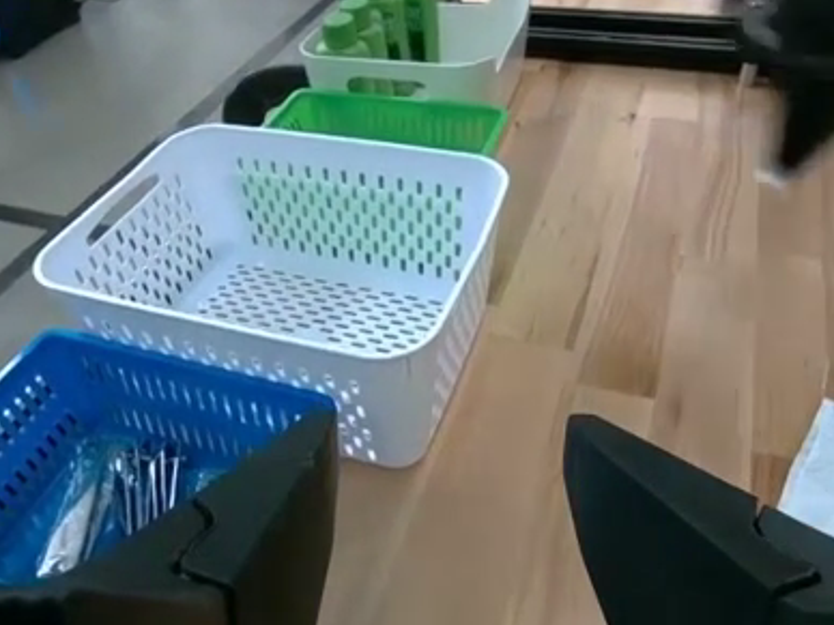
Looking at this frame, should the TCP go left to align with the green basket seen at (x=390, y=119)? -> Yes
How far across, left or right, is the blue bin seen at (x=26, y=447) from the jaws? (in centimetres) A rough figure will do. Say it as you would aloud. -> Eighteen centimetres to the left
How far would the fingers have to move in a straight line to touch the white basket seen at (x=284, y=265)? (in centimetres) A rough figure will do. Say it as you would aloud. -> Thirty-four centimetres
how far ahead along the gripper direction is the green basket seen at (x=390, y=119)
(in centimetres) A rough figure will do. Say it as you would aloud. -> Forty centimetres
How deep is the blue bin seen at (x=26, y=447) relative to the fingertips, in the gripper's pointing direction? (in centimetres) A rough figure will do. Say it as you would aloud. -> Eighteen centimetres
